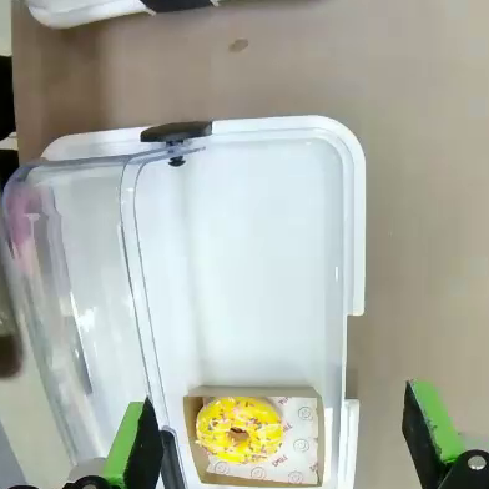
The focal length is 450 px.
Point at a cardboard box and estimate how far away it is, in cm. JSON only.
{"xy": [195, 401], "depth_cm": 45.3}
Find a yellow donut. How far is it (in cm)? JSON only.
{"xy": [238, 428], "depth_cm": 45.6}
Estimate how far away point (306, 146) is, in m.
0.375
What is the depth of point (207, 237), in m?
0.420
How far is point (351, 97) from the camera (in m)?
0.372
